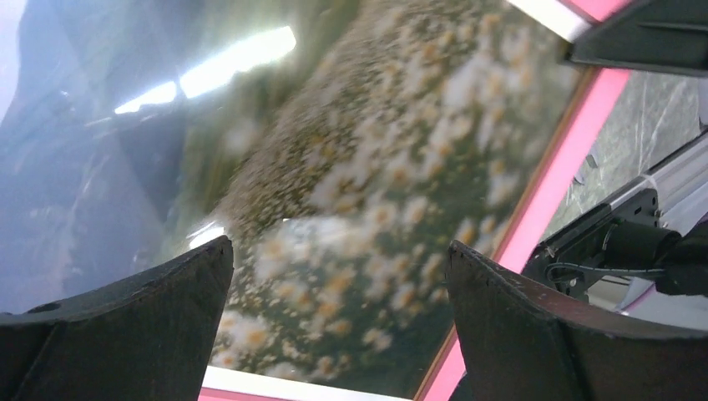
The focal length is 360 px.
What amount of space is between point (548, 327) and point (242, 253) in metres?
0.183

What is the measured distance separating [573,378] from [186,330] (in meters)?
0.100

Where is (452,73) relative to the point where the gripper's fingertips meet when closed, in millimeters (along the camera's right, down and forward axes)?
(70, -101, 82)

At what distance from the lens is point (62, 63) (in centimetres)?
19.4

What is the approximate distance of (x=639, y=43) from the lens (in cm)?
20.6

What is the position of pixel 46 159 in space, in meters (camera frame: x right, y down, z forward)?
(-0.173, -0.024, 0.200)

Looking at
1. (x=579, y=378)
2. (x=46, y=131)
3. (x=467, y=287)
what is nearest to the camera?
(x=579, y=378)

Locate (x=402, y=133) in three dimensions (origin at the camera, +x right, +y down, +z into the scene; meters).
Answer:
(0.033, -0.046, 0.240)

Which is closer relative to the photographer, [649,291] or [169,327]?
[169,327]

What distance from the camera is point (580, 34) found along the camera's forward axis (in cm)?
21.7

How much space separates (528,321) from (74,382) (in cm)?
9.1

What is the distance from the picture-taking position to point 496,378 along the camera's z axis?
96 mm

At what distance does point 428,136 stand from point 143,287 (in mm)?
196

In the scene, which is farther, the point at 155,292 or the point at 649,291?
the point at 649,291

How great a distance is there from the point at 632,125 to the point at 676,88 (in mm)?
102

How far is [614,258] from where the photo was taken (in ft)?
1.384

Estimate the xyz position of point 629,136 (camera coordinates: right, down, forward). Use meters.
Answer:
(0.347, -0.083, 0.446)

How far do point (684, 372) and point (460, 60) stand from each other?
8.53 inches

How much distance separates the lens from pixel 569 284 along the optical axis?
1.378 feet

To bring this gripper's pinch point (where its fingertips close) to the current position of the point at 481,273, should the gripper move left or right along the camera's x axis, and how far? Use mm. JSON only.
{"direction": "right", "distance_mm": 44}

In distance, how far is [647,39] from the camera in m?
0.205

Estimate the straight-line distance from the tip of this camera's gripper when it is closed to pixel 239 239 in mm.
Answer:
94

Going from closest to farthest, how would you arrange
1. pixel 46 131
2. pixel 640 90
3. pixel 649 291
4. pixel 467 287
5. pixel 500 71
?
pixel 467 287
pixel 46 131
pixel 500 71
pixel 640 90
pixel 649 291

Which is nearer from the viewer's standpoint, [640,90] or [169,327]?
[169,327]

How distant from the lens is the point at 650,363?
0.049m

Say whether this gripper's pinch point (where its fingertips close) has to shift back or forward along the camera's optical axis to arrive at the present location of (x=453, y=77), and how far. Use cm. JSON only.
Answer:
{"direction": "forward", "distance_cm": 8.3}

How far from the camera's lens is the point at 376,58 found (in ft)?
0.736
